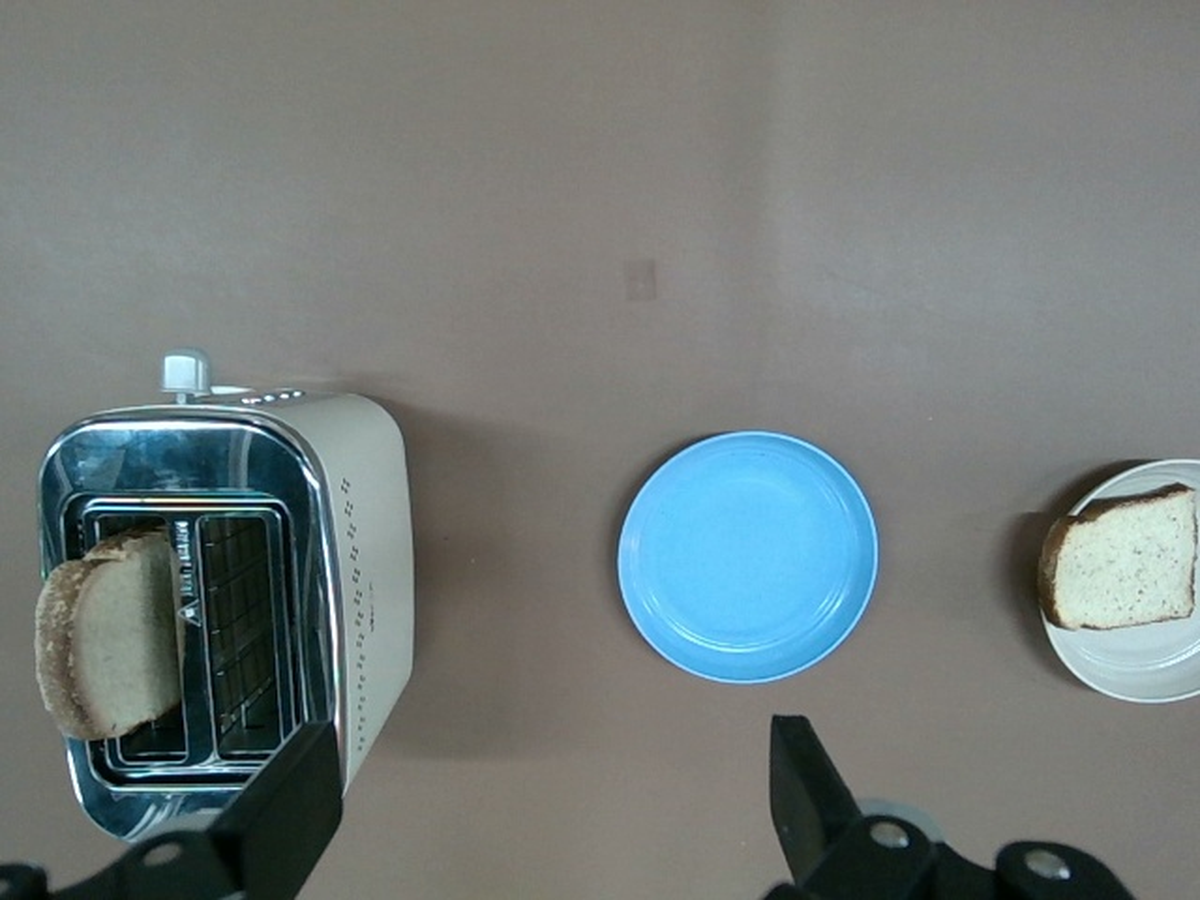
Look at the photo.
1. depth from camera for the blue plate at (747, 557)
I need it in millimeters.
Its depth is about 567 millimeters.
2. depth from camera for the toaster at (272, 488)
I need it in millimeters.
Its depth is about 372 millimeters.
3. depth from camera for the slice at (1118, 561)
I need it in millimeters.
Its depth is about 547 millimeters.
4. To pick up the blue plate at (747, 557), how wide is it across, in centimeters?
19.8 centimeters, roughly.
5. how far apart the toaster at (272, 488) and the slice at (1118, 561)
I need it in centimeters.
Just about 59.0 centimeters.
